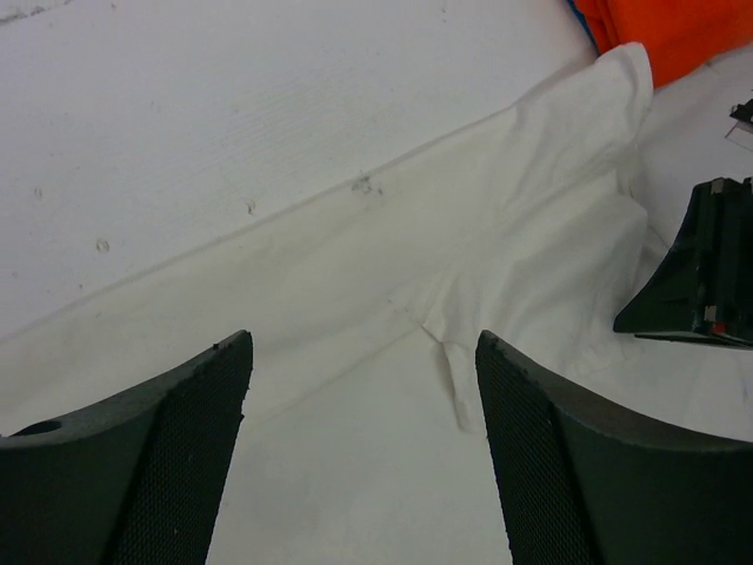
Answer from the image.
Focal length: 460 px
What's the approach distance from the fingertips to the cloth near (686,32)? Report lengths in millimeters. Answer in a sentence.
Along the tool axis, the cloth near (686,32) sits beyond the tool tip by 316 mm.
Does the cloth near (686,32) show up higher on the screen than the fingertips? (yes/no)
Yes.
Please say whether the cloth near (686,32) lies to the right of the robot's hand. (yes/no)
yes
